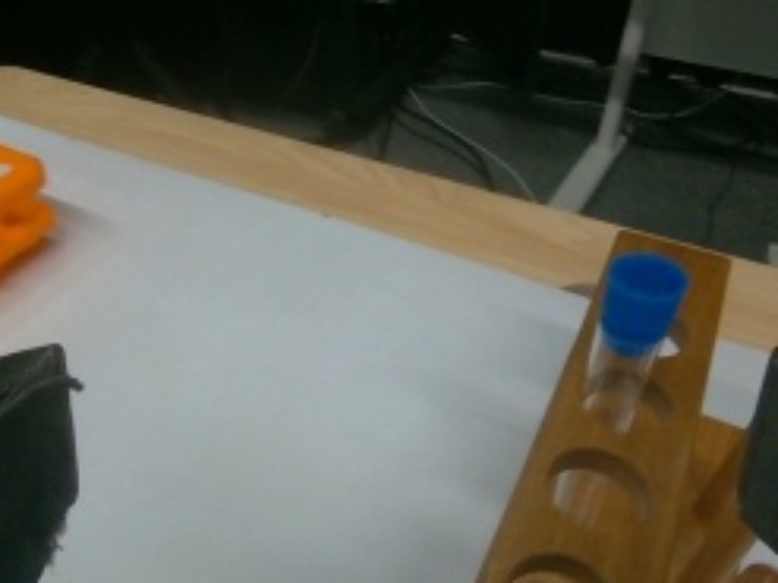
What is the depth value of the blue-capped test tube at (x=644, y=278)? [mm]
Maybe 145 millimeters.
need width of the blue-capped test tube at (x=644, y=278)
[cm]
Maybe 1.5 centimeters.
